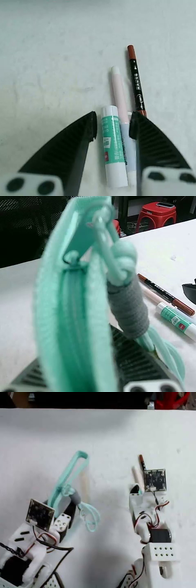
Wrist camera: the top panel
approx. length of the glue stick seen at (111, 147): 3.8 inches
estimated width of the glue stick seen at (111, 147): 0.9 inches
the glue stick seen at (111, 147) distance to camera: 8.5 inches
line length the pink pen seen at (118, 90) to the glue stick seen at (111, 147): 3.4 inches
